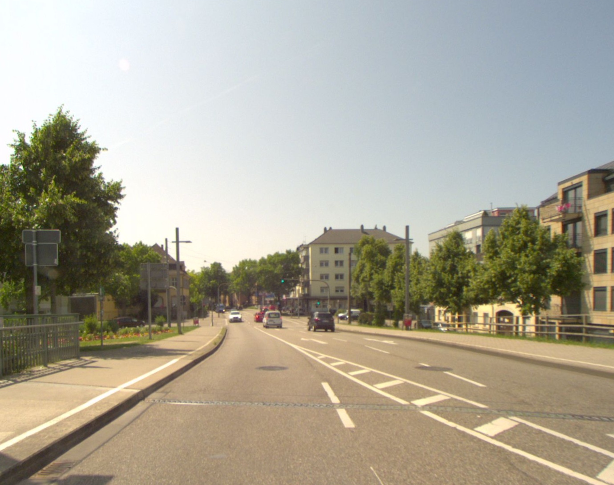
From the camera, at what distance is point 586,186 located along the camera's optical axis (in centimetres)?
3457

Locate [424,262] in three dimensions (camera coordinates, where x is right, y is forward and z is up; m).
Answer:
(8.76, 32.85, -1.78)

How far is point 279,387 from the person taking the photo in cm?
802

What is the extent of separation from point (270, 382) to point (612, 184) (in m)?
34.5

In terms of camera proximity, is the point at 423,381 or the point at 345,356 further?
the point at 345,356

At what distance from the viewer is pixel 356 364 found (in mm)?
11338

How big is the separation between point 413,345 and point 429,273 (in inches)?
536

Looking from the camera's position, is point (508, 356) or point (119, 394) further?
point (508, 356)

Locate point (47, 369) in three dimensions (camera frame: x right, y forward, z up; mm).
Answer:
(-6932, 9578, -3311)

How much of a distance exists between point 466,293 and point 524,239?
4.14 metres

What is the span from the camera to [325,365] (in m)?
11.0

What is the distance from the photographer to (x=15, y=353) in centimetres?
776

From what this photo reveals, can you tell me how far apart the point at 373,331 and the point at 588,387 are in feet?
73.5

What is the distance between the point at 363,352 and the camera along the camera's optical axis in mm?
14878

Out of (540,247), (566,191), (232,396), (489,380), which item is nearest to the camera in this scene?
(232,396)

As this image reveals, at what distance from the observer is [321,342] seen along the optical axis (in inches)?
779

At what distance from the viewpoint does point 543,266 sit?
21.7 meters

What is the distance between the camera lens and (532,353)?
13.9m

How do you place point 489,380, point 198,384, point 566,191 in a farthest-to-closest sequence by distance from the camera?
point 566,191
point 489,380
point 198,384

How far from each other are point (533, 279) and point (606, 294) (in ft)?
51.2

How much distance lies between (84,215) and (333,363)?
10.5 meters

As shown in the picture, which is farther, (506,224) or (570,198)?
(570,198)

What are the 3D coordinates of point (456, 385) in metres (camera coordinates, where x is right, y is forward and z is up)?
(2.99, 8.38, -2.94)
